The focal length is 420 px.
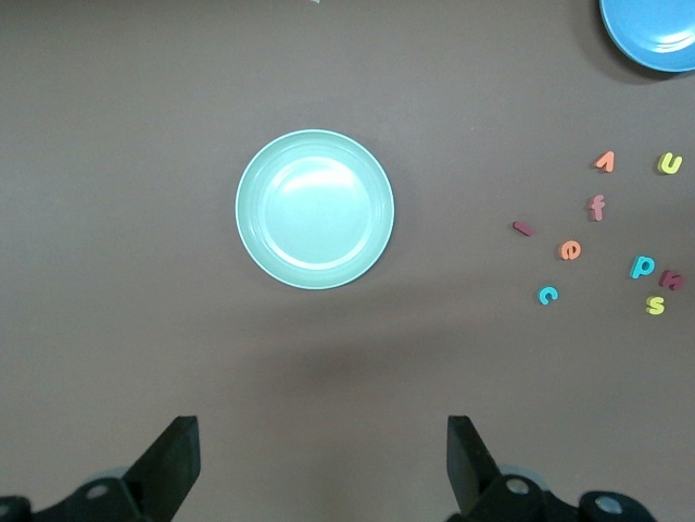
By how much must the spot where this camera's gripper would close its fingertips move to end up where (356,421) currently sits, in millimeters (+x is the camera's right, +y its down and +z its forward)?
(18, 155, 423)

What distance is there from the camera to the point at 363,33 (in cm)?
51.9

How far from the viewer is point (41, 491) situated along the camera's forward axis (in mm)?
597

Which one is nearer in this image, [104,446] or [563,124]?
[563,124]

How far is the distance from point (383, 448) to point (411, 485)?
7.0 cm

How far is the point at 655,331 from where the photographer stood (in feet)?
1.887

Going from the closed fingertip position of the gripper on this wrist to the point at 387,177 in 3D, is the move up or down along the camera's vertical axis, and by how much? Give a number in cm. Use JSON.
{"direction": "up", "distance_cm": 17.0}

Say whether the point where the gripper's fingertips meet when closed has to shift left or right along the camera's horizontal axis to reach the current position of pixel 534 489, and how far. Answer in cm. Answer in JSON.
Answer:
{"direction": "right", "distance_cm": 5.6}

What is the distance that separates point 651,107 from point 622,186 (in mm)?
104

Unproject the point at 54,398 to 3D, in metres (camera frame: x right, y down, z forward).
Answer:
(-0.411, 0.184, 0.578)

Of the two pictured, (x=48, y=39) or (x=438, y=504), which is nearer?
(x=48, y=39)

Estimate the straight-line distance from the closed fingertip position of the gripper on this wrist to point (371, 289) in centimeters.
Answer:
40.1

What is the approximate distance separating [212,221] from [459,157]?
331mm

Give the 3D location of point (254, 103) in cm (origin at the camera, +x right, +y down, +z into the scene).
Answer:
(-12.2, -20.4, 52.9)

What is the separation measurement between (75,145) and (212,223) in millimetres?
198

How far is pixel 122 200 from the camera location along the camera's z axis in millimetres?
543

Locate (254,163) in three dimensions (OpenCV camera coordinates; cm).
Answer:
(-11.9, -12.6, 51.8)

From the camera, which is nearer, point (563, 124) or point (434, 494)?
point (563, 124)

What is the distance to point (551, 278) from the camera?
0.564 m

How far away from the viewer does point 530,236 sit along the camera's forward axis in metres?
0.556

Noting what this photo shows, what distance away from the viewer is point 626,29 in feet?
1.692

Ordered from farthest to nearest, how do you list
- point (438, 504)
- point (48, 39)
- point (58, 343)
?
point (438, 504) > point (58, 343) > point (48, 39)

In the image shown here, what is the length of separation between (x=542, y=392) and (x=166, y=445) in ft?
1.885

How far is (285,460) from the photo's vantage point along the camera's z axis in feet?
1.948

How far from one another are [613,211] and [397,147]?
0.298 m

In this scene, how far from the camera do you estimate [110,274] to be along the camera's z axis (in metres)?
0.556

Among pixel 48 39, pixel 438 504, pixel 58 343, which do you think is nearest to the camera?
pixel 48 39
